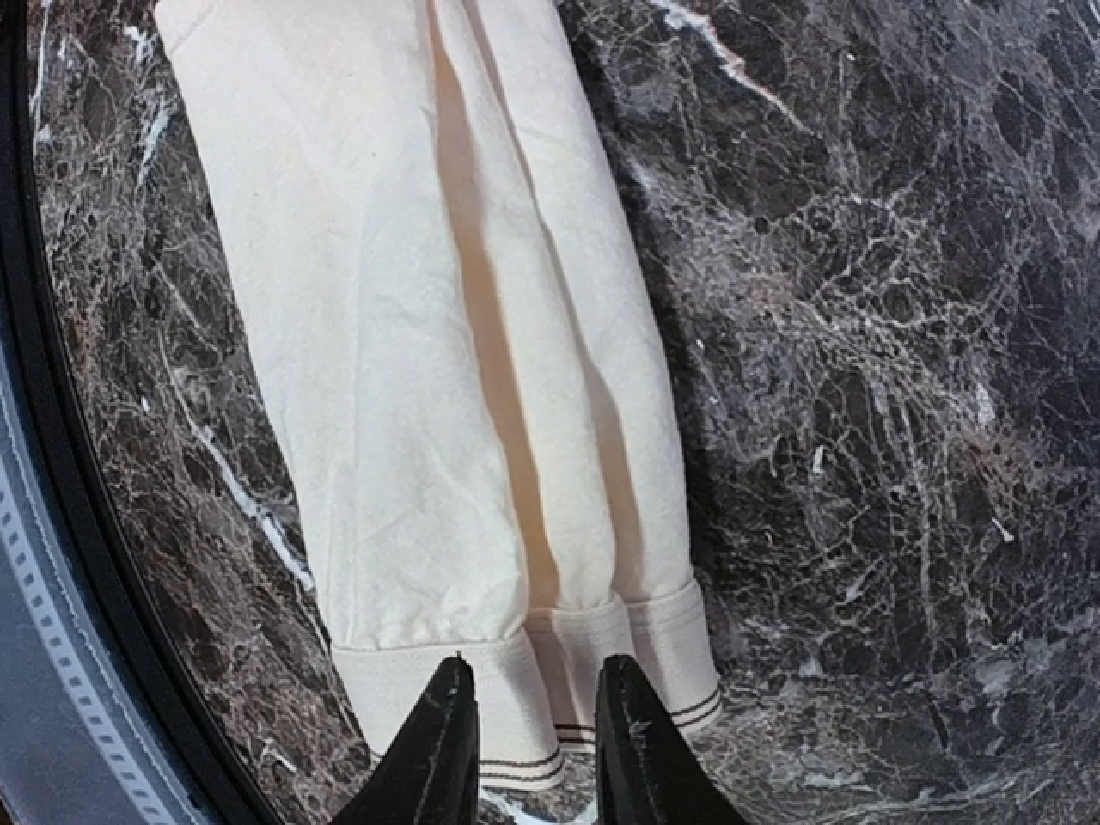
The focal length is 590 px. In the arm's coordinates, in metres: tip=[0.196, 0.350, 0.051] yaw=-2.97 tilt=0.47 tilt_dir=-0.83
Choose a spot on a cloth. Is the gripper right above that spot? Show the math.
Cloth: pixel (456, 353)
Going straight down, the gripper lands at: (549, 686)
Offset right in the image ≈ -0.018 m
Offset up in the image ≈ 0.062 m
Image right, in the arm's axes = (cos(yaw), sin(yaw)) = (cos(-2.97), sin(-2.97)) = (-0.985, -0.171)
Image up, in the arm's axes = (-sin(yaw), cos(yaw)) = (0.171, -0.985)
Move = offset right × image right + offset up × image up = -0.018 × (-0.985, -0.171) + 0.062 × (0.171, -0.985) = (0.028, -0.058) m
New position = tip + move = (0.196, 0.350) + (0.028, -0.058) = (0.224, 0.292) m
Length of the move = √(0.028² + (-0.058)²) = 0.064 m
Lined up (within 0.02 m)? 0.064 ≥ 0.02, so no
